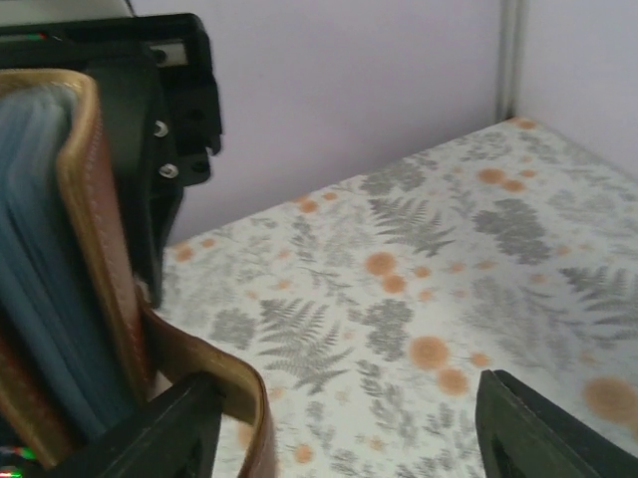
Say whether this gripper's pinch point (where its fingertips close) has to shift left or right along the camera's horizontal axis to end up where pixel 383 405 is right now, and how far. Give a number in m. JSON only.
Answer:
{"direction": "right", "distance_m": 0.057}

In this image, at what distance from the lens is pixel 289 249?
24.44 inches

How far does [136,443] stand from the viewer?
0.065 m

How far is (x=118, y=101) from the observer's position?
14.1 cm

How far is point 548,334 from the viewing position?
1.429 ft

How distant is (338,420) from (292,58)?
482 mm

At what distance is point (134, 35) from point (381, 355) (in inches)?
15.36

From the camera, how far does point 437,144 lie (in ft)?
2.571

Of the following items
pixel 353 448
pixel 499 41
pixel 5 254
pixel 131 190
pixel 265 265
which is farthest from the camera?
pixel 499 41

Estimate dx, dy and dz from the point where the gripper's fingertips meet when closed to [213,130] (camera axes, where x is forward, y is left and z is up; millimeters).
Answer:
(75, 48, 77)

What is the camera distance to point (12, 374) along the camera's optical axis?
81 millimetres

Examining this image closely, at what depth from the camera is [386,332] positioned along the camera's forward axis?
1.588 ft

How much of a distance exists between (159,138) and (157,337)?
8.6 cm

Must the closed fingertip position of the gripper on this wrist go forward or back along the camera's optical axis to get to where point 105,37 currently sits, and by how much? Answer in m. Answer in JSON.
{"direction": "forward", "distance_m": 0.062}

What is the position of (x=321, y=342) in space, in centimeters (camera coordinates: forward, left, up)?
(49.5, -0.4, -11.9)

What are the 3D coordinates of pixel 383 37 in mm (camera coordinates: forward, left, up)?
(633, -97, 301)

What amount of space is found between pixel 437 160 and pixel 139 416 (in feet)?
2.252

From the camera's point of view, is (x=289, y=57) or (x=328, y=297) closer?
(x=328, y=297)

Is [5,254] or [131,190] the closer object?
[5,254]

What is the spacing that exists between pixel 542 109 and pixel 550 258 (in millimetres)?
323

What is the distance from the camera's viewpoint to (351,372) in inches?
17.97

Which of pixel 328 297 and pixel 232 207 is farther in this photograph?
pixel 232 207

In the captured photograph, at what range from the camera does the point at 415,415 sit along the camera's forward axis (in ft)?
1.338

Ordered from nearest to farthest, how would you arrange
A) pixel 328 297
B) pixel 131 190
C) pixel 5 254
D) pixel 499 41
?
1. pixel 5 254
2. pixel 131 190
3. pixel 328 297
4. pixel 499 41

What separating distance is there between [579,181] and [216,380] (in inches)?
25.48

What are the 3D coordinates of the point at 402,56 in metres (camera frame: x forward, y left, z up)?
(0.661, -0.131, 0.285)

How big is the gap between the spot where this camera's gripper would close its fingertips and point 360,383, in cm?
37.1
